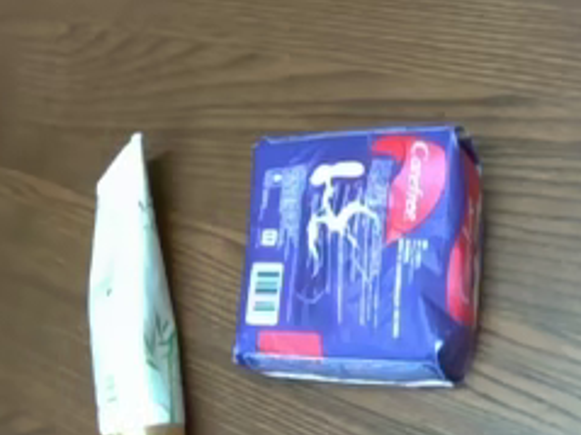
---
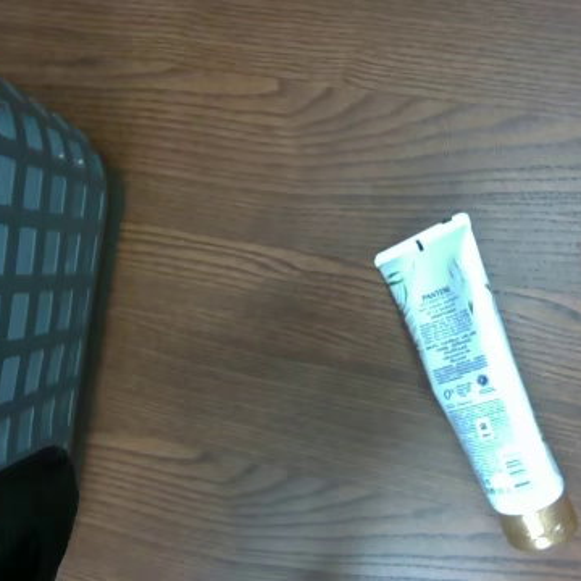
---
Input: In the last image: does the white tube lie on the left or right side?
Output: Right.
